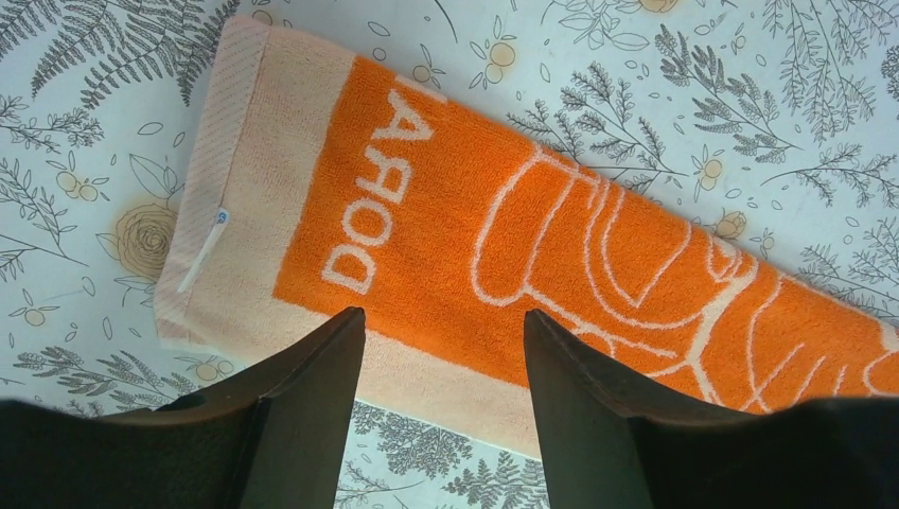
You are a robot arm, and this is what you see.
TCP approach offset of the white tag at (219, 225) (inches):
3.3
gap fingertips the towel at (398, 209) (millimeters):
102
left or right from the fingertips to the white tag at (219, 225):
left
